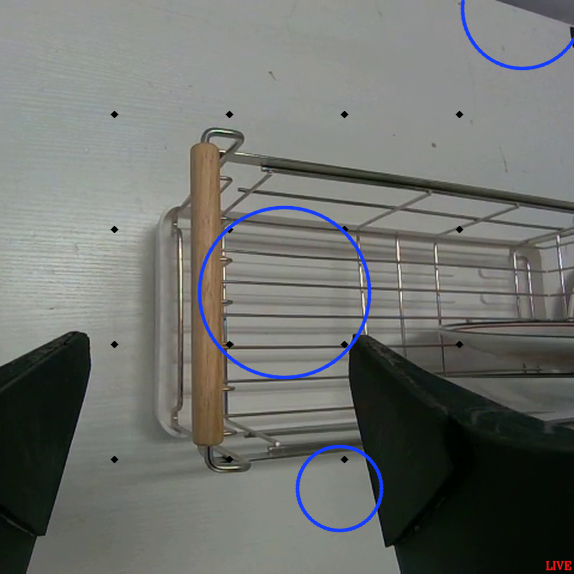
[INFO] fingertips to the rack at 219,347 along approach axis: 4 centimeters
